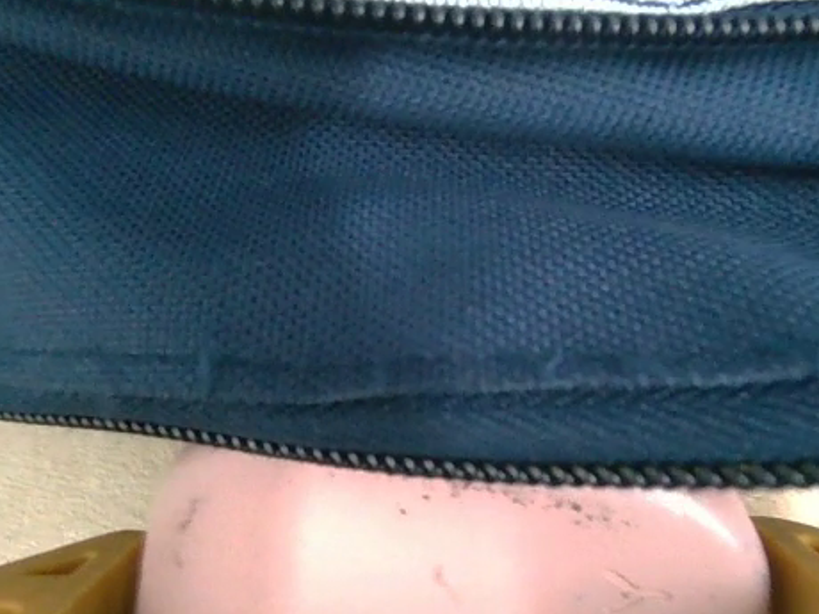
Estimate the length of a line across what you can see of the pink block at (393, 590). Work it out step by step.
Real size ≈ 6.7 cm
Edge pixels: (137, 590), (768, 590)
Apparent size = 768 − 137 = 631 px
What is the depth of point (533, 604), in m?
0.068
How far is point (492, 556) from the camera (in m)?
0.068
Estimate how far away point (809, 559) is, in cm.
7.5
